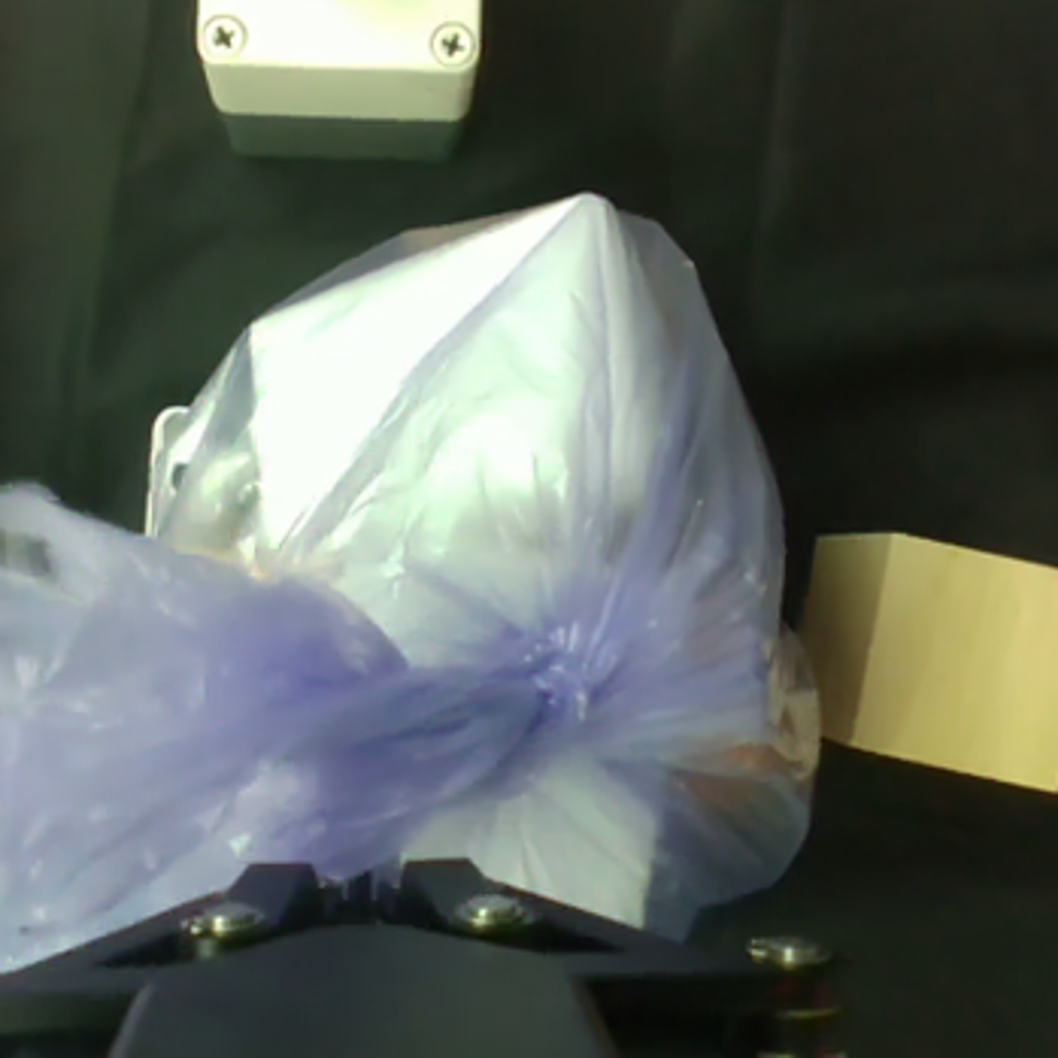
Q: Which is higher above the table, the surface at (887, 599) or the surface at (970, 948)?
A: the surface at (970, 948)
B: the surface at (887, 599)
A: B
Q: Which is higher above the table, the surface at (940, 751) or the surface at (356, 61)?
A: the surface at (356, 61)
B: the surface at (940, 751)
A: A
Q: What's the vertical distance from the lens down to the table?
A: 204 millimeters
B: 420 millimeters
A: B
